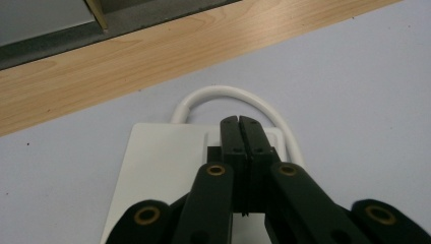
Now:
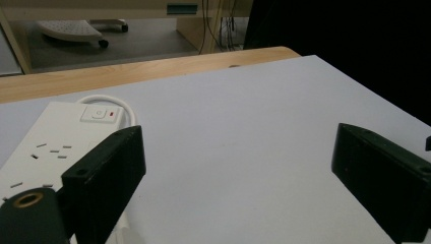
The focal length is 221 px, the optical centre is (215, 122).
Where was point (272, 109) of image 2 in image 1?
out of view
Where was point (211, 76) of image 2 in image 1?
[410, 15]
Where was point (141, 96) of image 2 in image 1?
[287, 78]
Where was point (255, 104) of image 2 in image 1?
out of view
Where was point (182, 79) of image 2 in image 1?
[352, 30]
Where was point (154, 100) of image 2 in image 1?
[313, 86]
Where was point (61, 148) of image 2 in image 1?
out of view
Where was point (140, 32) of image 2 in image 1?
out of view
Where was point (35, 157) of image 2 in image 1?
out of view
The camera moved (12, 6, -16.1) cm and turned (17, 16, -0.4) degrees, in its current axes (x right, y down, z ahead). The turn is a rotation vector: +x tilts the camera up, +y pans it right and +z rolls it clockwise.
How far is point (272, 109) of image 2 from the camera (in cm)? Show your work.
Same point in image 1: out of view, so can't triangulate
Estimated depth ≈ 38.2 cm
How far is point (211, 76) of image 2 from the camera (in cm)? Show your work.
Same point in image 1: (410, 15)
Lens distortion: small
With the camera's turn undone = (410, 15) rotated by (-17, -16, 0.4) degrees = (310, 99)
Disparity in x = 310 - 211 = 99 px
Pixels from centre = 310 - 215 = 95 px
Depth = (focal length × move right - pixels from centre × move ahead) / disparity = (221 × 12 - 95 × (-16.1)) / 99 = (2652 - (-1529.5)) / 99 = 4181.5 / 99 = 42.2 cm
